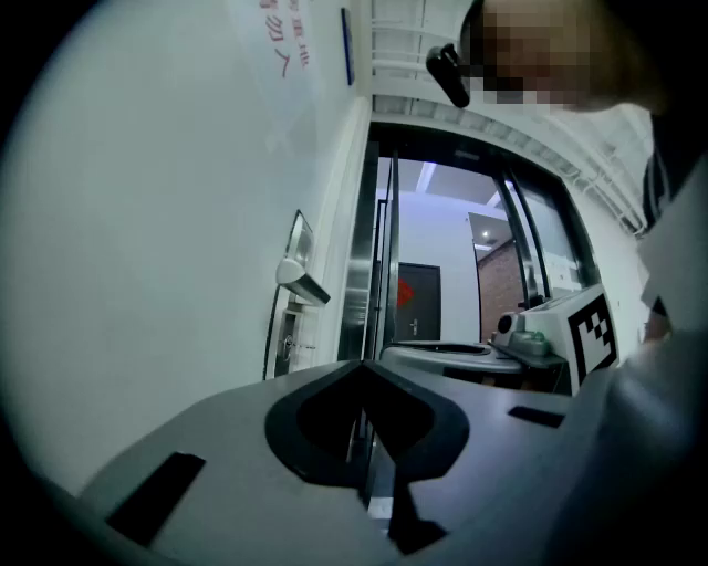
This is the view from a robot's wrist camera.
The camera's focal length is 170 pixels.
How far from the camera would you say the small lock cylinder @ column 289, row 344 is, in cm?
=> The small lock cylinder @ column 289, row 344 sits about 22.6 centimetres away.
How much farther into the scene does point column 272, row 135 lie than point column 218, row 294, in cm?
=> I'd say 2.3 centimetres.
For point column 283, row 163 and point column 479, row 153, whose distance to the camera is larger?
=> Point column 479, row 153 lies farther out.
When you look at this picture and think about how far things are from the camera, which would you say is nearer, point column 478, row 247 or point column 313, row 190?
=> Should be point column 313, row 190.
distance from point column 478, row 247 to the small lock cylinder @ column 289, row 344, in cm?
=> Close to 440.0 centimetres.
